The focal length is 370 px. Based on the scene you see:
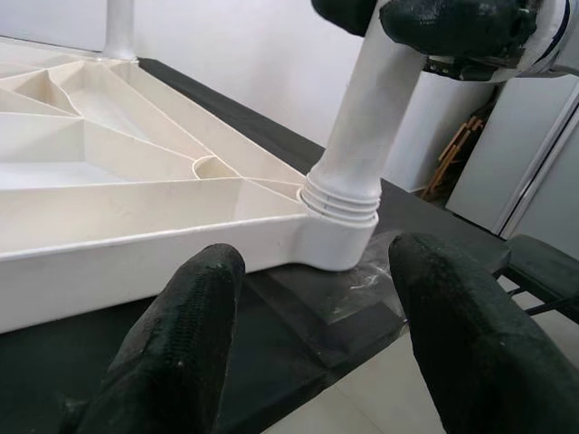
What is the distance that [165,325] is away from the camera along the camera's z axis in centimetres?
6.4

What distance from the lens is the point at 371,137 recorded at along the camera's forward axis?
22.4cm

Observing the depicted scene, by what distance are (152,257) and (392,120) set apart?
0.505 feet

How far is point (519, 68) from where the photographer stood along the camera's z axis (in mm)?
219

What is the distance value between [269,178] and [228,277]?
21.3cm

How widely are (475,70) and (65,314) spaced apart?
0.820ft

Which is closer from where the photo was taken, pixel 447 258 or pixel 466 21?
pixel 447 258

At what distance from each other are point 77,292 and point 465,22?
0.210m

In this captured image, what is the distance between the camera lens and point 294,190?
0.844 ft

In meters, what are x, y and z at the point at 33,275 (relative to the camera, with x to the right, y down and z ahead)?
(-0.099, 0.023, 0.142)

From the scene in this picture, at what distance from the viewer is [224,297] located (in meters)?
0.082

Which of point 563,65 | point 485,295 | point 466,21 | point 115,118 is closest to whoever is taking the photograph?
point 485,295

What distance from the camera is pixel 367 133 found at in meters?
0.223

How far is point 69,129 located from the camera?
28.1 cm

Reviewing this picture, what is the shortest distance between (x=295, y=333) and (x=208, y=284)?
0.433 ft

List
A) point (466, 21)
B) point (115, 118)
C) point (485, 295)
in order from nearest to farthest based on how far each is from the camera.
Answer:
1. point (485, 295)
2. point (466, 21)
3. point (115, 118)

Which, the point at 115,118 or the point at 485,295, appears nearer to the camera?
the point at 485,295

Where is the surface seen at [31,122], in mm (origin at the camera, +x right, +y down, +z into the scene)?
(-188, -68, 269)

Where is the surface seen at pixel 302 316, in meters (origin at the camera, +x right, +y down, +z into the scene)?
(0.007, 0.057, 0.211)

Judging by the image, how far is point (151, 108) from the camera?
0.358 m

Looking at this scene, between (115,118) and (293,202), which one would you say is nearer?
(293,202)

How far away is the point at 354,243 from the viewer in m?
0.246

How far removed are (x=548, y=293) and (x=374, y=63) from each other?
104.5cm
